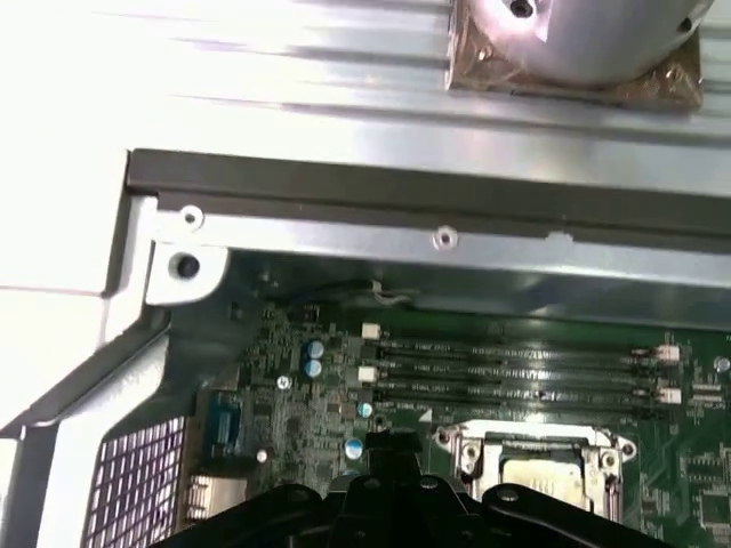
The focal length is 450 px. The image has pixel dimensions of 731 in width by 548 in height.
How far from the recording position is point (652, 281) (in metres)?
0.09

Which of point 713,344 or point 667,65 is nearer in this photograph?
point 713,344

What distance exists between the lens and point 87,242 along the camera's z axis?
3.36 inches

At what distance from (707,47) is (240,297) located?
13.32 inches

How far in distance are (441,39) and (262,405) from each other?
252 millimetres

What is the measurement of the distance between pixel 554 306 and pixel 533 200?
0.14 metres

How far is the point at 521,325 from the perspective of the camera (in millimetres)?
238

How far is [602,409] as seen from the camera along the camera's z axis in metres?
0.23

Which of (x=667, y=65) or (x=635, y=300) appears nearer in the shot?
(x=635, y=300)

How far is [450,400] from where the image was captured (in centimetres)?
23.1

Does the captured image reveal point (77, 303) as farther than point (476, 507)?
No

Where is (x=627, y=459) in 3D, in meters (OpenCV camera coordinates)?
(0.135, 0.092, 0.229)

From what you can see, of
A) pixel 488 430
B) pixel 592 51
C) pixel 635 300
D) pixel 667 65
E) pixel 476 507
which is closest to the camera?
pixel 476 507

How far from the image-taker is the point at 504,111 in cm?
28.8

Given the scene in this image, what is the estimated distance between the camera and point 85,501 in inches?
3.63

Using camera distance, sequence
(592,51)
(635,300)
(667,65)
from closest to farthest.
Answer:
1. (635,300)
2. (592,51)
3. (667,65)

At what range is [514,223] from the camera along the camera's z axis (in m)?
0.09

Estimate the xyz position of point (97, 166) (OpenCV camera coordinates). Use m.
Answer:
(-0.053, -0.022, 0.088)

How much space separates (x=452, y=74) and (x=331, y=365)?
194mm

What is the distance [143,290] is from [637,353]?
0.785ft

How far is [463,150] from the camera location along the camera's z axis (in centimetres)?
28.3

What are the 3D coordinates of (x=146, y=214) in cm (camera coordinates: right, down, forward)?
(-4.3, -1.3, 8.9)

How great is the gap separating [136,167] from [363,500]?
0.09m
